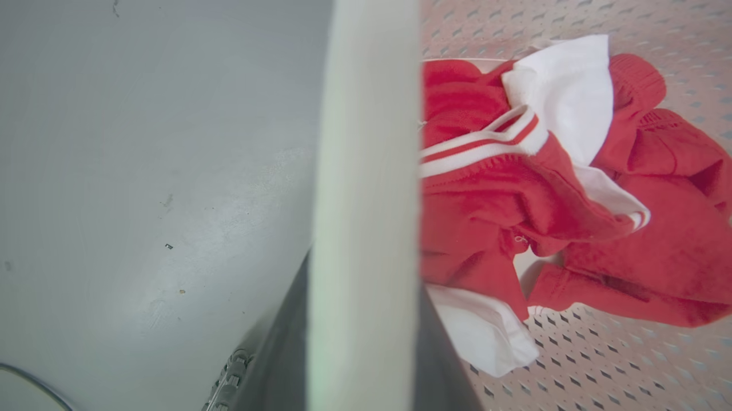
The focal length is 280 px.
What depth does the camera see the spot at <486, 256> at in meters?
0.176
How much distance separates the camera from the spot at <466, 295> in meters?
0.175
